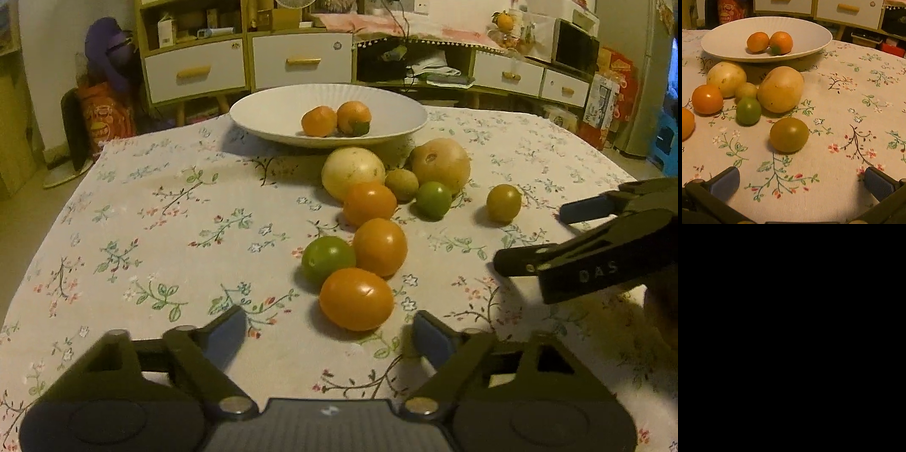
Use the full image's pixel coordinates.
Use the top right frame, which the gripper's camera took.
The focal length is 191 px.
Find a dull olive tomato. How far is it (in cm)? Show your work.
Location: (789, 134)
Edges: (770, 129), (806, 141)
Apparent span = √((806 - 770)² + (141 - 129)²) = 38 px
Actual span ≈ 3.1 cm
Distance = focal length · actual span / apparent span = 191 · 3.1 / 38 = 15.6 cm
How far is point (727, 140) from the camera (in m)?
0.175
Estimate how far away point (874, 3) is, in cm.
82.2
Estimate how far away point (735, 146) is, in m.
0.171
